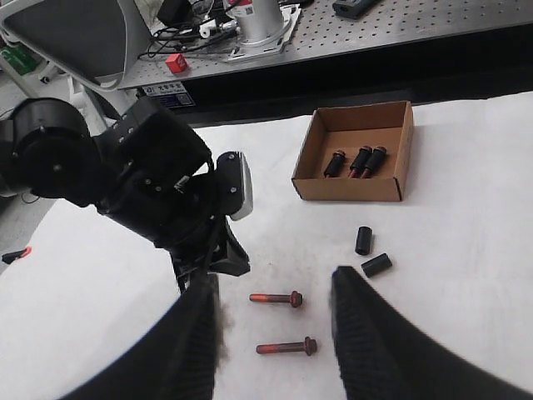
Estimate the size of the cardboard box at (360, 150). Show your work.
Actual size: about 15.6 cm
Edge pixels: (301, 150), (410, 151)
Apparent size = sqrt((410 - 301)^2 + (151 - 150)^2) = 109 px
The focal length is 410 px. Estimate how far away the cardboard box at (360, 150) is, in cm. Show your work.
Depth = focal length * actual size / apparent size = 410 * 15.6 / 109 = 58.7 cm
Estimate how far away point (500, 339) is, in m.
0.407
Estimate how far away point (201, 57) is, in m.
0.934
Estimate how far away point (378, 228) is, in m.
0.538
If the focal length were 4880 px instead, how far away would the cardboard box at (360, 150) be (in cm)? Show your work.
Depth = focal length * actual size / apparent size = 4880 * 15.6 / 109 = 698.4 cm
